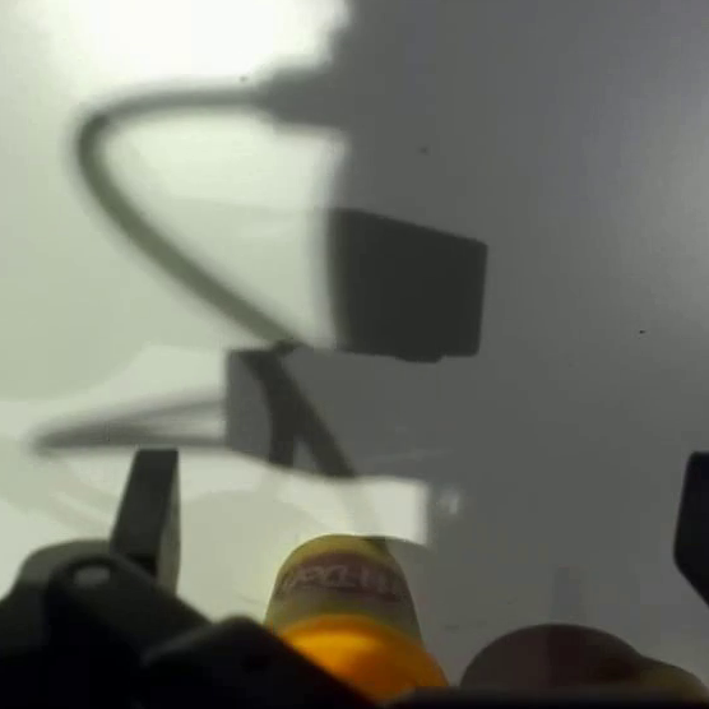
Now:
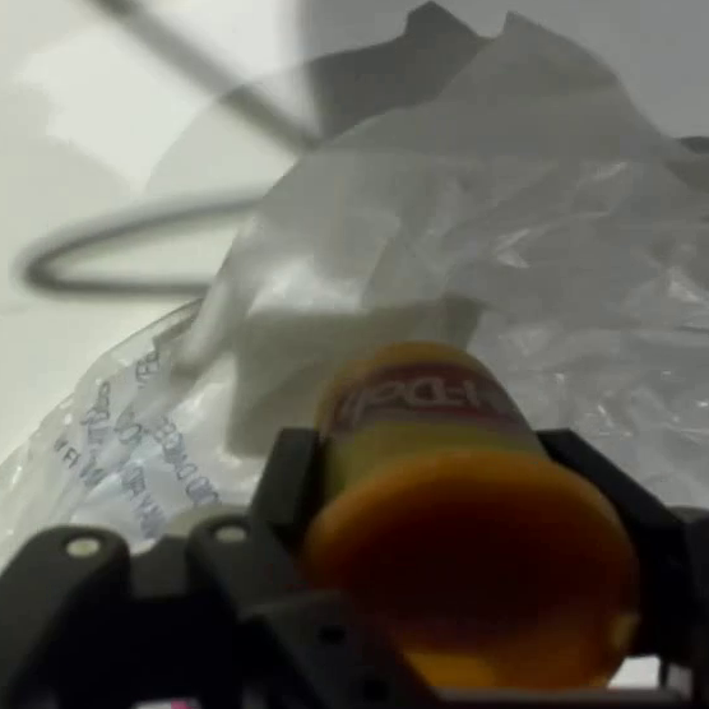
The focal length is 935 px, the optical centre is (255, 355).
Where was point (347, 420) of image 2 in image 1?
moved
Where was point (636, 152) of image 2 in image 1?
out of view
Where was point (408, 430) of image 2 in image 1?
moved
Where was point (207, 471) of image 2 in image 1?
out of view
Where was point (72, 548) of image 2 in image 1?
on the gripper
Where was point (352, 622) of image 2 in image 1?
on the gripper
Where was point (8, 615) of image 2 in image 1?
on the gripper
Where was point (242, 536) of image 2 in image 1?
on the gripper
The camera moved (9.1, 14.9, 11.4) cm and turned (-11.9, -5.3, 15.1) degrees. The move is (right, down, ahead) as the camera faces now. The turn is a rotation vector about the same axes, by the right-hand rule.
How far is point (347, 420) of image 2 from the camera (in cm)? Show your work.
Match in image 1: it moved, so can't triangulate
Estimated depth ≈ 15.8 cm
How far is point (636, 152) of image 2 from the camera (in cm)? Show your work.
Match in image 1: out of view, so can't triangulate
Estimated depth ≈ 18.3 cm
